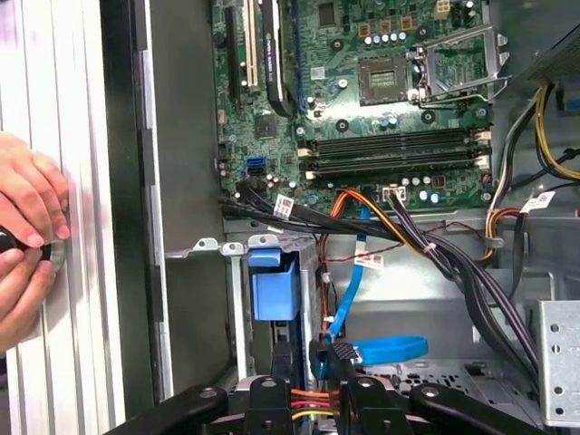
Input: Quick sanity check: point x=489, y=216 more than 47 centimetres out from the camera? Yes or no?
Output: No.
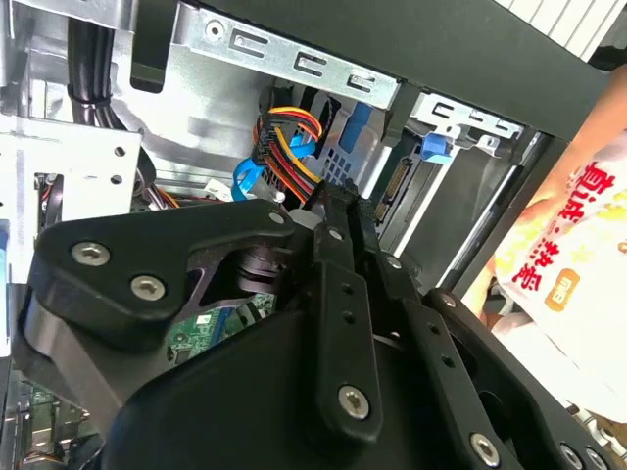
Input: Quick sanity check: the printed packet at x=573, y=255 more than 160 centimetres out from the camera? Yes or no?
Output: No.
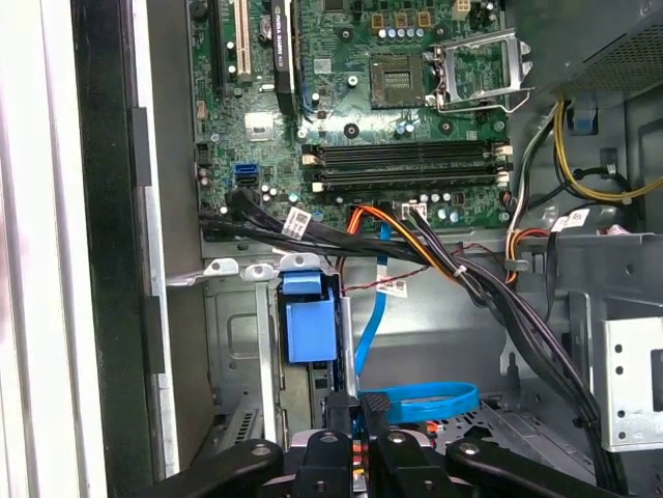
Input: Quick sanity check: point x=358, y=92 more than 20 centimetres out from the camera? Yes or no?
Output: Yes.
